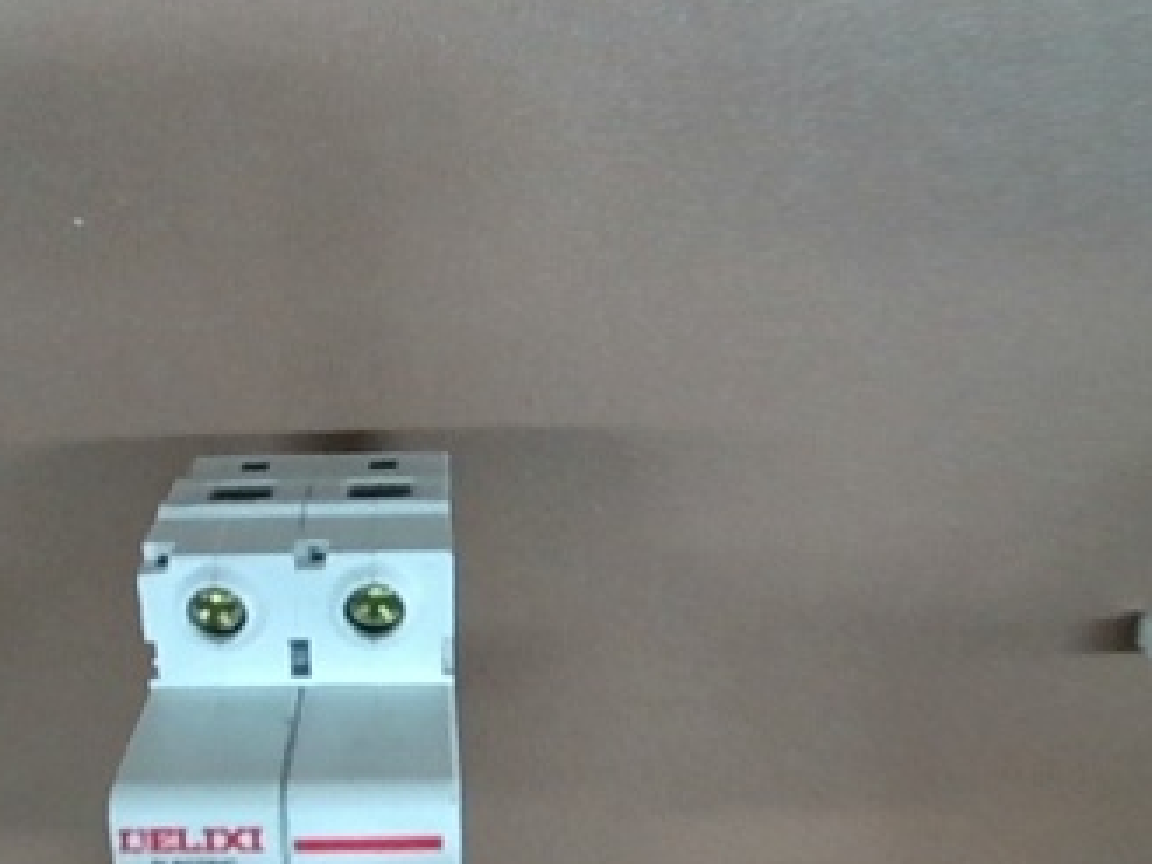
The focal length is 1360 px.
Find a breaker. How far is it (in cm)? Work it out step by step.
Pixel: (285, 802)
Opposite edges: (110, 821), (460, 816)
Apparent size = sqrt((460 - 110)^2 + (821 - 816)^2) = 350 px
Actual size ≈ 3.5 cm
Distance from the camera = focal length * actual size / apparent size = 1360 * 3.5 / 350 = 13.6 cm
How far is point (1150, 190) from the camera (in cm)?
19.8
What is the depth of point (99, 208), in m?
0.199
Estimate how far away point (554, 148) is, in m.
0.196
